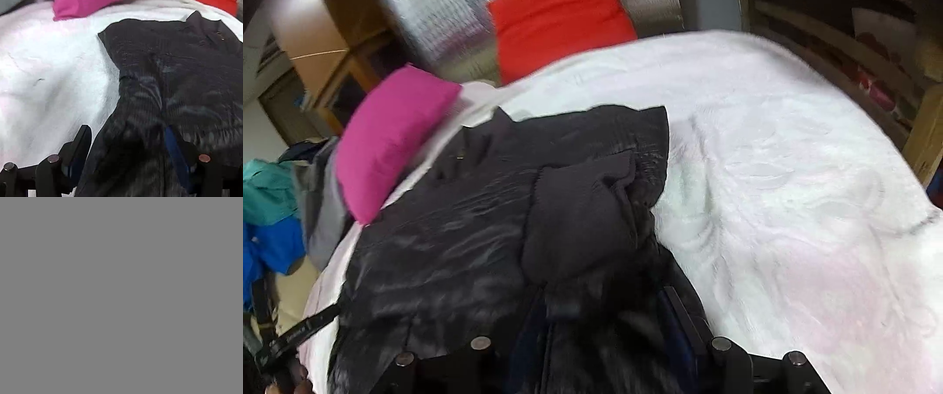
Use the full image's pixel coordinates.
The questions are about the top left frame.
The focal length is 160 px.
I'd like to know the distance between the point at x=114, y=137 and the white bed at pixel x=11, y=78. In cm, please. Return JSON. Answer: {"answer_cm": 18.8}
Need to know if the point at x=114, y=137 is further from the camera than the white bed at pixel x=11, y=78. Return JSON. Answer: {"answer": false}
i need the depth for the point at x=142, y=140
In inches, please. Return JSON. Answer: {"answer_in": 5.6}
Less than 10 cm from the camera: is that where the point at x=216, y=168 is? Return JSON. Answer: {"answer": true}
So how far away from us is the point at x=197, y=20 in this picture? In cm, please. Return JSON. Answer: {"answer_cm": 33.0}
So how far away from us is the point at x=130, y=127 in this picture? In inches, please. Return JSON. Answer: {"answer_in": 5.8}
